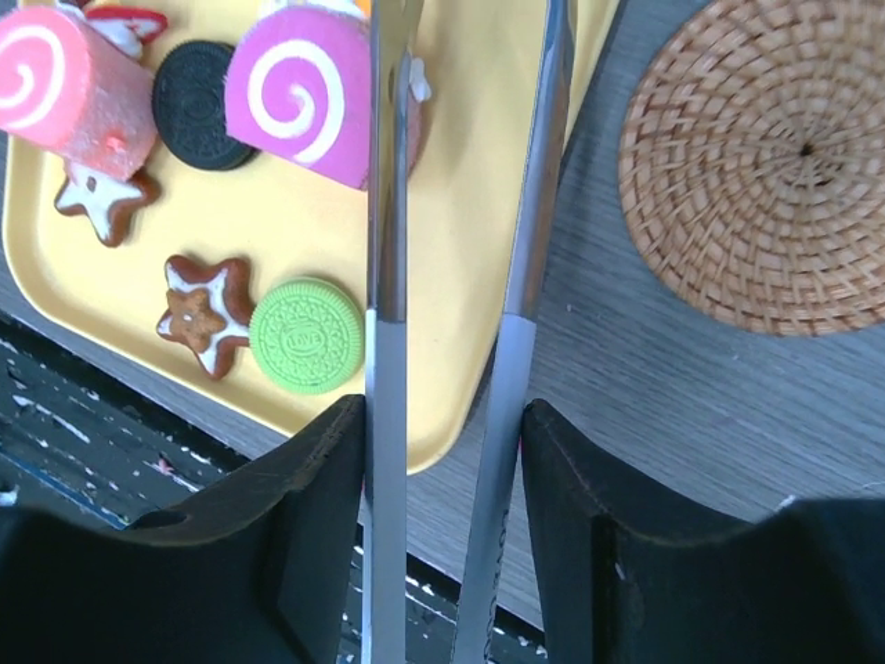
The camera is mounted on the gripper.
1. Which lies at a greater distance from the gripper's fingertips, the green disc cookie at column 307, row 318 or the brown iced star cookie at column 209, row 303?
The brown iced star cookie.
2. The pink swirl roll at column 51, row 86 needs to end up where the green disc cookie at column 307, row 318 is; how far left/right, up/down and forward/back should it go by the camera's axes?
Right: 3.2 in, down: 3.1 in, forward: 0.9 in.
